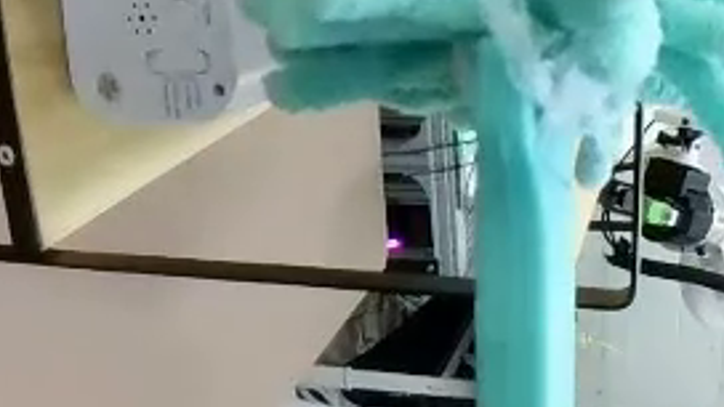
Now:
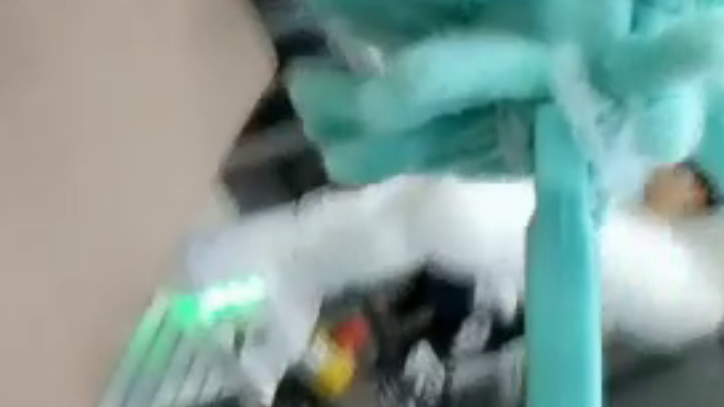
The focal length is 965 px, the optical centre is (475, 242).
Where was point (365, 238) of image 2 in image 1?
out of view
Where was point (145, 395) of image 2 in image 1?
out of view
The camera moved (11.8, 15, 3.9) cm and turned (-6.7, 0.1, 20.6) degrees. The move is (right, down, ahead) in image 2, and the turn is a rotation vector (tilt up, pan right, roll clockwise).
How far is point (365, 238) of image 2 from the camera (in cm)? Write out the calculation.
In image 1: out of view, so can't triangulate
Depth ≈ 104.7 cm
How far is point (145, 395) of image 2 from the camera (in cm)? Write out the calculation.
In image 1: out of view, so can't triangulate
Depth ≈ 93.9 cm
